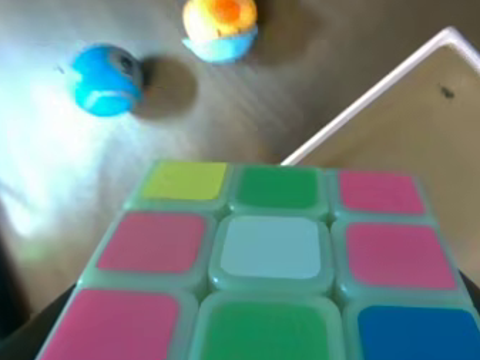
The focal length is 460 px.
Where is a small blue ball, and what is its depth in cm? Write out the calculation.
Location: (104, 73)
Edge pixels: (70, 80), (141, 80)
Span in pixels = 141 - 70 = 71 px
Actual span: about 5.6 cm
Depth = focal length * actual span / span in pixels = 460 * 5.6 / 71 = 36.3 cm
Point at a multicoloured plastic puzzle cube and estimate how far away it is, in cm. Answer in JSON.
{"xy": [268, 268], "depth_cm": 7.2}
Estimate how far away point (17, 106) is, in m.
0.490
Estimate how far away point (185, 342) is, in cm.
6.1
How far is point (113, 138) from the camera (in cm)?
42.1
